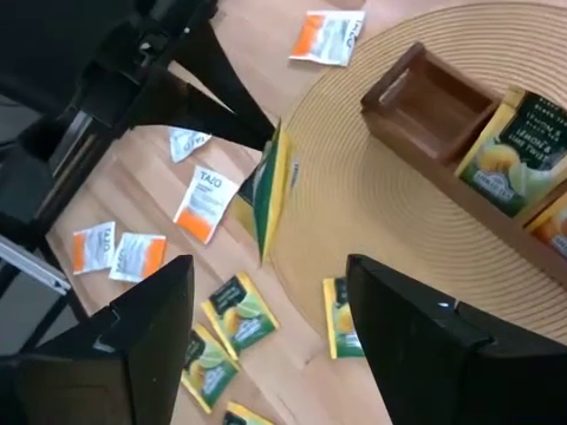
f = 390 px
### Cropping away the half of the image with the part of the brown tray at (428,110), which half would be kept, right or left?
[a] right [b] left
[b] left

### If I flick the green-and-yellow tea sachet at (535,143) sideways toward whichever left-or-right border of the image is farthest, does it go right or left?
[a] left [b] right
[a] left

